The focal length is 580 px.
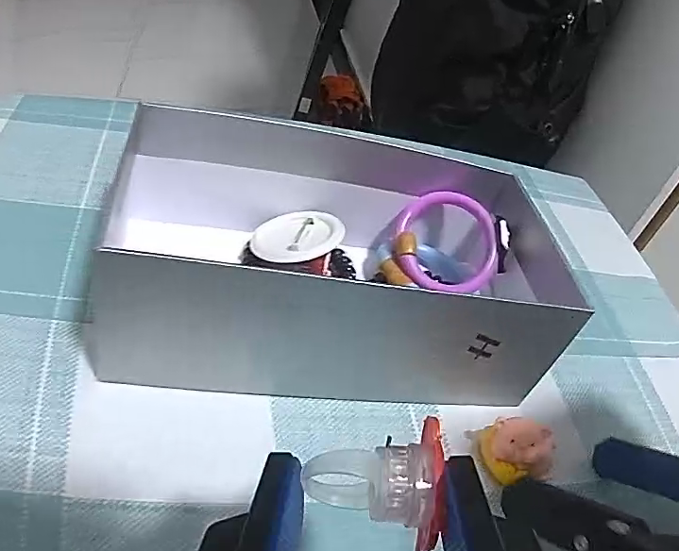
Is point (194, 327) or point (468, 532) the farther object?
point (194, 327)

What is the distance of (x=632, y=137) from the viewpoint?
1.678ft

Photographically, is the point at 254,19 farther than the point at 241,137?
Yes

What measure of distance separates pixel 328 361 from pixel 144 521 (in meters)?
0.085

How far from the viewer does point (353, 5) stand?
1.447 meters

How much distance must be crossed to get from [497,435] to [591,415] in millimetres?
76

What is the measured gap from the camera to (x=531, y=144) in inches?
21.76

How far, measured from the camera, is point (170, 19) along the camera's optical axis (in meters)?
1.511

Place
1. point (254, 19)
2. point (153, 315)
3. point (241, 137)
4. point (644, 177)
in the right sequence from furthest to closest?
point (254, 19) > point (644, 177) > point (241, 137) > point (153, 315)

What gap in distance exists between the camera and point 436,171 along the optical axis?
271 millimetres

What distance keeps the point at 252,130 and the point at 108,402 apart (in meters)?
0.126

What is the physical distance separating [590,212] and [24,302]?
0.385 m

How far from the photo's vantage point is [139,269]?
165 millimetres

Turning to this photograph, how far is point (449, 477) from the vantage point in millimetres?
106

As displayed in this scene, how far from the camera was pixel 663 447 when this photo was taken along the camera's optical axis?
256 mm

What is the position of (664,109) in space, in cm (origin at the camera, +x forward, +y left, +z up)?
(47.0, -30.0, 16.3)

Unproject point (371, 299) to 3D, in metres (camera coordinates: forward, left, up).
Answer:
(0.187, -0.010, -0.008)

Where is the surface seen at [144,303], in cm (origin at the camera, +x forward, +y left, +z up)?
(17.4, 6.0, -0.8)

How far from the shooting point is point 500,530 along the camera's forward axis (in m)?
0.088

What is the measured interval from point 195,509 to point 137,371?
0.175ft

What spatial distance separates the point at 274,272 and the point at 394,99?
1.724 ft

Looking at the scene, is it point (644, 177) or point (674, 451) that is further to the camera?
point (644, 177)

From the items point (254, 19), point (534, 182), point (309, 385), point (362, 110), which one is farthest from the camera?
point (254, 19)
